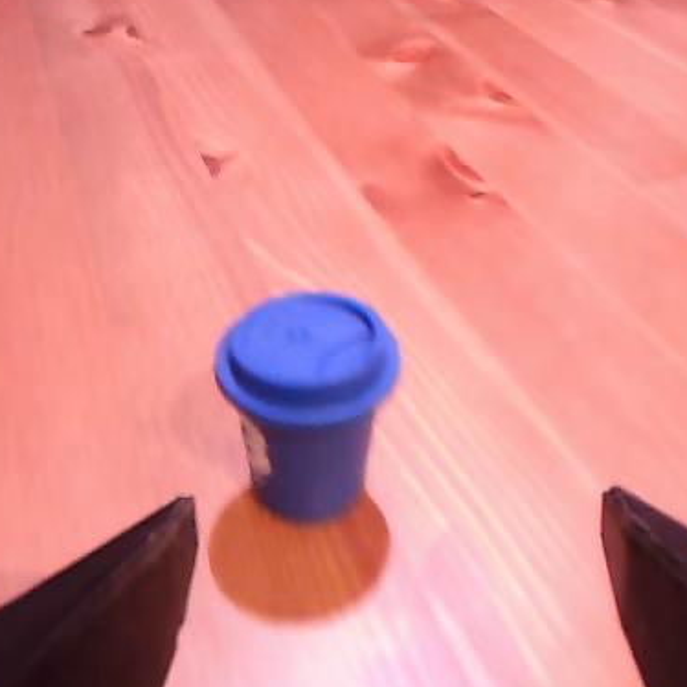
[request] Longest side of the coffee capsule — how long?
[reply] approximately 47 mm
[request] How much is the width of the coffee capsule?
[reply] approximately 33 mm
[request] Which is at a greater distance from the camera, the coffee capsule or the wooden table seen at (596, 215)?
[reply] the wooden table
